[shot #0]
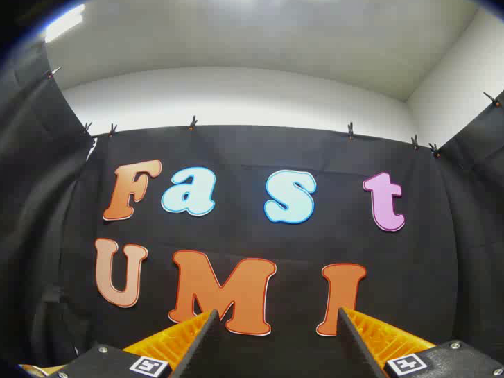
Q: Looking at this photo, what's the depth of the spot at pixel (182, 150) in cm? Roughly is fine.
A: Approximately 98 centimetres.
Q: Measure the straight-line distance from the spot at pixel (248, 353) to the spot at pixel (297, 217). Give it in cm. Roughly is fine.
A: Approximately 54 centimetres.
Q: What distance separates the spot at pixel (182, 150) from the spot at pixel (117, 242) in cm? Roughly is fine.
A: Approximately 53 centimetres.
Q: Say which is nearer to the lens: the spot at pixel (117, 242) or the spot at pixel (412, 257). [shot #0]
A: The spot at pixel (412, 257).
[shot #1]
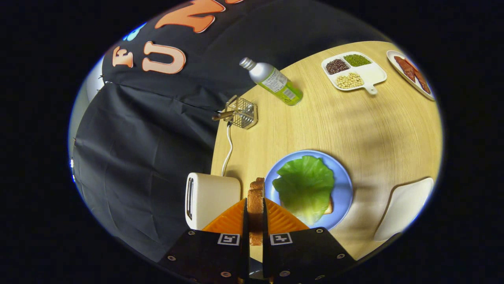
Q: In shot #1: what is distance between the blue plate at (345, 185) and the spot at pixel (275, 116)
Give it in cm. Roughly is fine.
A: Approximately 30 centimetres.
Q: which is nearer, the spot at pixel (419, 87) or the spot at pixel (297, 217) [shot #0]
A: The spot at pixel (297, 217).
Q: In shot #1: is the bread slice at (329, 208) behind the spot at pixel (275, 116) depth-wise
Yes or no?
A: No.
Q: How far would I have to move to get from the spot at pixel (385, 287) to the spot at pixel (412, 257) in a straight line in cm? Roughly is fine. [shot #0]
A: Approximately 16 centimetres.
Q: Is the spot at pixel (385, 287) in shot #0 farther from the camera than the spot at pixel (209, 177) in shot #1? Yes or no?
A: Yes.
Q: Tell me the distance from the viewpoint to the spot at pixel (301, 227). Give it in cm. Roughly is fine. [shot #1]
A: Approximately 8 centimetres.
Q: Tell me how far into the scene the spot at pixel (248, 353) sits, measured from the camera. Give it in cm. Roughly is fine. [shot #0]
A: Approximately 53 centimetres.
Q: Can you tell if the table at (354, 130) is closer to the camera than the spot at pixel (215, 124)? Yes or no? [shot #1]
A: Yes.
